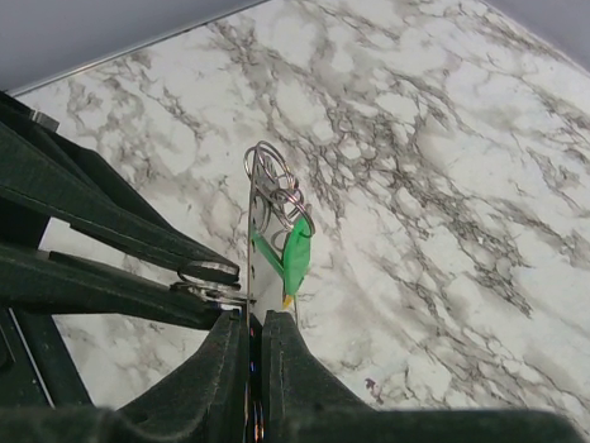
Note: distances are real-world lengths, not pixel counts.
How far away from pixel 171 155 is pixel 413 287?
30.2cm

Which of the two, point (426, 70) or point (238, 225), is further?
point (426, 70)

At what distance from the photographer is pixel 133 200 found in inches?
6.51

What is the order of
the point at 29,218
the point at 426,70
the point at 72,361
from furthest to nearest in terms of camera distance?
the point at 426,70 > the point at 72,361 > the point at 29,218

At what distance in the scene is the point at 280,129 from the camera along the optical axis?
59.3cm

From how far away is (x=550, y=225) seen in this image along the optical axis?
53.0cm

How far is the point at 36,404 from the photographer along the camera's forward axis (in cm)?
40.6

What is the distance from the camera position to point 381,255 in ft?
1.646

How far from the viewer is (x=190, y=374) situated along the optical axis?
0.092 m

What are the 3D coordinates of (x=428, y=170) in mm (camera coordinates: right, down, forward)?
(150, -57, 567)

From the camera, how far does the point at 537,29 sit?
71.9 cm

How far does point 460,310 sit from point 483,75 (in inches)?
13.61

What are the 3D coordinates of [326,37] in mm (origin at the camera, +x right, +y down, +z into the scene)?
(42, -249, 693)

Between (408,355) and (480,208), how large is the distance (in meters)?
0.192

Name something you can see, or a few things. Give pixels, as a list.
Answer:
- keyring (256,222)
- green key (296,262)

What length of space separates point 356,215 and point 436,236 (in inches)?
3.33

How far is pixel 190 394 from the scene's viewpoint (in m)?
0.081

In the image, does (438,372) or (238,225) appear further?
(238,225)
